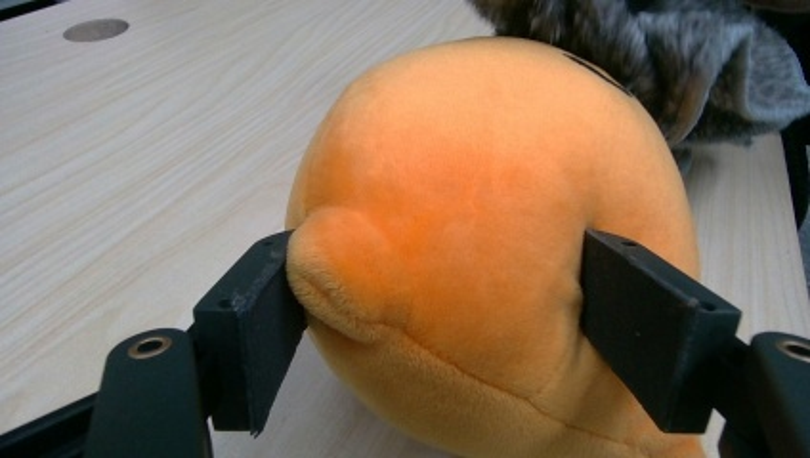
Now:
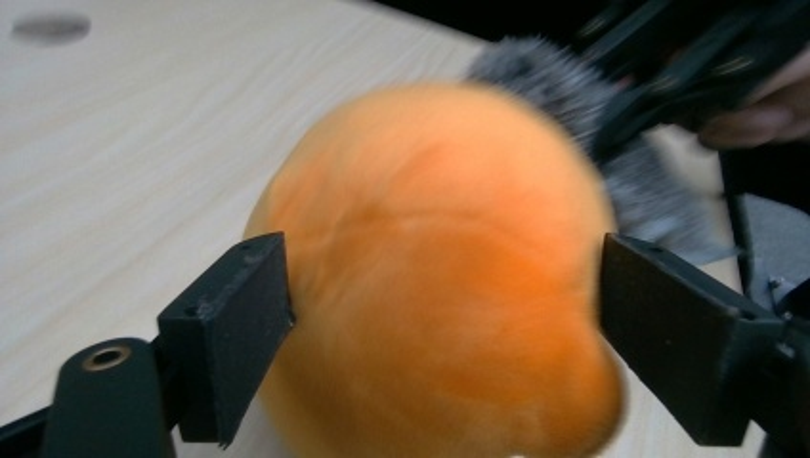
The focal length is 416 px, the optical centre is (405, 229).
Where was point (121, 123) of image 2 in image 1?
[150, 102]
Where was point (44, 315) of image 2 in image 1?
[79, 265]
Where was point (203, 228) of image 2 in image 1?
[219, 186]
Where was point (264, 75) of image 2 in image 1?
[282, 51]
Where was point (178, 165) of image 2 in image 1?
[199, 134]
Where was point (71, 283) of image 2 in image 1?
[102, 238]
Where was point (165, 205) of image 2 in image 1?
[186, 169]
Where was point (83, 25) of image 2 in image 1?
[122, 25]
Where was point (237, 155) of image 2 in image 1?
[254, 122]
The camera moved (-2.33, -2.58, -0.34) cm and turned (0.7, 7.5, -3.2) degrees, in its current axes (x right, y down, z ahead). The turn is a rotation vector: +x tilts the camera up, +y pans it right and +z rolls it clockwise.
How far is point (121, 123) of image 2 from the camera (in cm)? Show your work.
Same point in image 1: (150, 102)
Lens distortion: small
Corrected for the turn = (150, 102) rotated by (-0.7, -7.5, 3.2) degrees = (78, 79)
Shift in y = 79 − 123 = -44 px
Pixels from centre = 79 − 229 = -150 px
Depth = (focal length × move down − pixels from centre × move ahead) ÷ shift = (416 × (-2.58) − (-150) × (-0.34)) ÷ (-44) = (-1073.28 − 51) ÷ (-44) = -1124.28 ÷ (-44) = 25.6 cm
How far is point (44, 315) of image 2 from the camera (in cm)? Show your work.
Same point in image 1: (79, 265)
Lens distortion: small
Corrected for the turn = (79, 265) rotated by (-0.7, -7.5, 3.2) degrees = (-22, 253)
Shift in x = -22 − 44 = -66 px
Pixels from centre = -22 − 405 = -427 px
Depth = (focal length × move right − pixels from centre × move ahead) ÷ shift = (416 × (-2.33) − (-427) × (-0.34)) ÷ (-66) = (-969.28 − 145.18) ÷ (-66) = -1114.46 ÷ (-66) = 16.9 cm
